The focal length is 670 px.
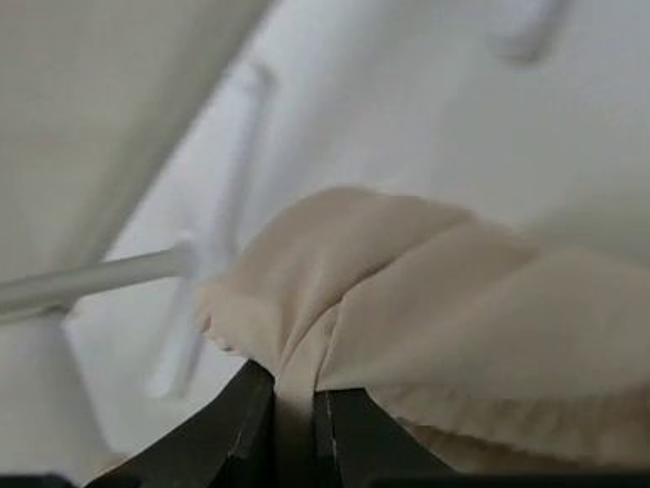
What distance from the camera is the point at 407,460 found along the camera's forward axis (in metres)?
0.080

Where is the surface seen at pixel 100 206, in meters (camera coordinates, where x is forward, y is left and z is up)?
(0.745, 0.250, 0.041)

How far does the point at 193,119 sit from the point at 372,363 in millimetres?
528

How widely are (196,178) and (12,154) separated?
0.524 feet

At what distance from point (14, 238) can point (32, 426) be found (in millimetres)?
332

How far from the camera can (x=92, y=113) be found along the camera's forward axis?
0.579m

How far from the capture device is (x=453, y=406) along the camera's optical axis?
6.78 inches

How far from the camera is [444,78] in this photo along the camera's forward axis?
1.344 ft

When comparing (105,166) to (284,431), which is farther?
(105,166)

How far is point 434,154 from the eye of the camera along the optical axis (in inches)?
16.67

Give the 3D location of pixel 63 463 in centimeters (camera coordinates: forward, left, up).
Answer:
(91.9, 36.6, -30.7)

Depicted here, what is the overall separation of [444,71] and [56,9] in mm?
259

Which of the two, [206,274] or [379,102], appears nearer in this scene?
[379,102]

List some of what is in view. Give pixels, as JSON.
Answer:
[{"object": "trousers", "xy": [458, 316]}]

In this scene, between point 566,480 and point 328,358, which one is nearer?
point 566,480

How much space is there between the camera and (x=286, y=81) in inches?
20.31

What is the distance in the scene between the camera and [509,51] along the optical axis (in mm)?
375

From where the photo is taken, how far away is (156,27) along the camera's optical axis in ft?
1.676
